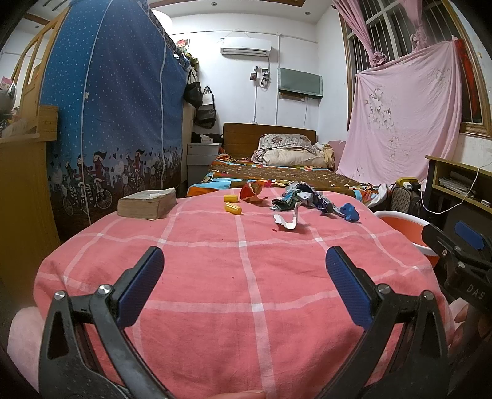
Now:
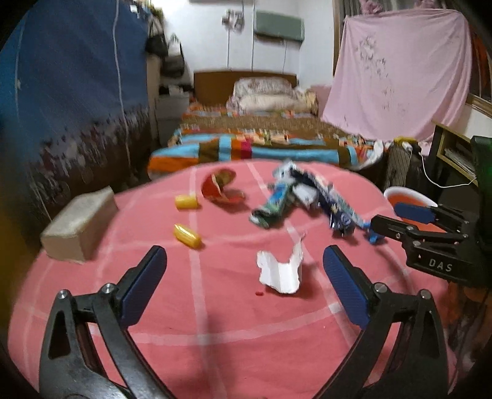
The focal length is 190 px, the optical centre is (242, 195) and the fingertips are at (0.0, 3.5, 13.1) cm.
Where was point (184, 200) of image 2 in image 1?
[229, 196]
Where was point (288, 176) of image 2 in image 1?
[296, 190]
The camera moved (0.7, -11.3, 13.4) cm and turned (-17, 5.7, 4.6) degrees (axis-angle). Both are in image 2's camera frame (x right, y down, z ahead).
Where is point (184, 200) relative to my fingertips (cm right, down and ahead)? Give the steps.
Same point in image 1: (229, 196)
Lens distortion: small
Without the rotation = (229, 196) rotated by (17, -5.7, -4.6) degrees = (206, 140)
Parallax in y = 140 - 200 = -60 px
Pixels from centre = 140 - 195 = -55 px
Depth = (focal length × move down - pixels from centre × move ahead) / parallax = (190 × (-11.3) - (-55) × 13.4) / (-60) = (-2147 - (-737)) / (-60) = -1410 / (-60) = 23.5 cm
Right of the camera ≈ -7.5 cm
Down from the camera ≈ 0.6 cm
From the fingertips = (right, down, depth) - fingertips = (-7.5, 0.6, 23.5) - (0.0, 3.5, 13.1) = (-7.5, -2.9, 10.4) cm
Is that point where the fingertips would close? no
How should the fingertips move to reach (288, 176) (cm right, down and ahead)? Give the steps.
Same point in image 1: (296, 190)
Lens distortion: small
Without the rotation = (296, 190) rotated by (17, -5.7, -4.6) degrees = (275, 128)
Parallax in y = 128 - 176 = -48 px
Pixels from centre = 128 - 195 = -67 px
Depth = (focal length × move down - pixels from centre × move ahead) / parallax = (190 × (-11.3) - (-67) × 13.4) / (-48) = (-2147 - (-897.8)) / (-48) = -1249.2 / (-48) = 26.0 cm
Right of the camera ≈ 6.4 cm
Down from the camera ≈ -2.8 cm
From the fingertips = (right, down, depth) - fingertips = (6.4, -2.8, 26.0) - (0.0, 3.5, 13.1) = (6.4, -6.3, 12.9) cm
Is that point where the fingertips would close? no
